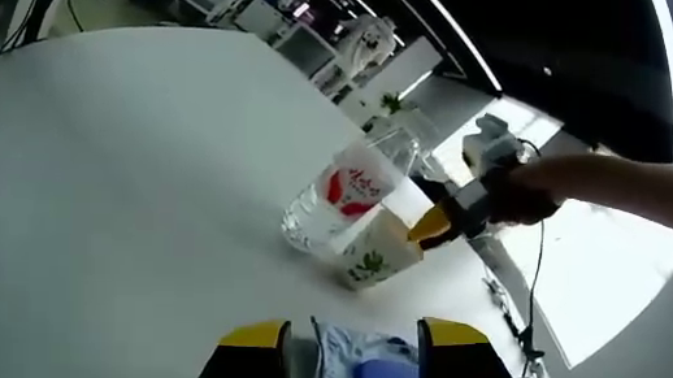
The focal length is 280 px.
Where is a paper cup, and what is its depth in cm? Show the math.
Position in the image: (381, 250)
Edges: (361, 231), (389, 277)
Size in pixels = sqrt((389 - 361)**2 + (277 - 231)**2) = 54 px
Real size ~ 5.7 cm
Depth = focal length * real size / size in pixels = 280 * 5.7 / 54 = 29.6 cm
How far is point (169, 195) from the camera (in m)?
0.183
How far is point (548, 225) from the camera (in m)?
2.308
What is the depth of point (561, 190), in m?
0.250
